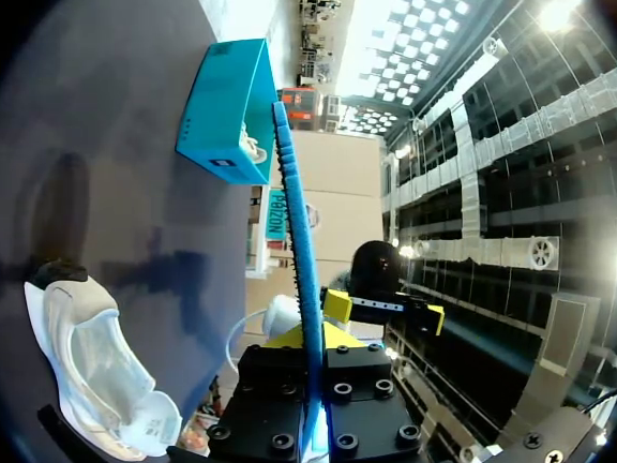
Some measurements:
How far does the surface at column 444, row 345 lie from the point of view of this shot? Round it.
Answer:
I'd estimate 451 centimeters.
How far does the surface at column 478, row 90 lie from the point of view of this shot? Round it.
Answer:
I'd estimate 361 centimeters.
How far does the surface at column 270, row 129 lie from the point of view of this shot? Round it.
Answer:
I'd estimate 74 centimeters.
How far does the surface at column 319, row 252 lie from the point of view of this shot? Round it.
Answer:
I'd estimate 236 centimeters.
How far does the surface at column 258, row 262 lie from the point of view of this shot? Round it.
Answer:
I'd estimate 177 centimeters.
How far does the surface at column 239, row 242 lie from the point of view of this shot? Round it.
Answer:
I'd estimate 92 centimeters.
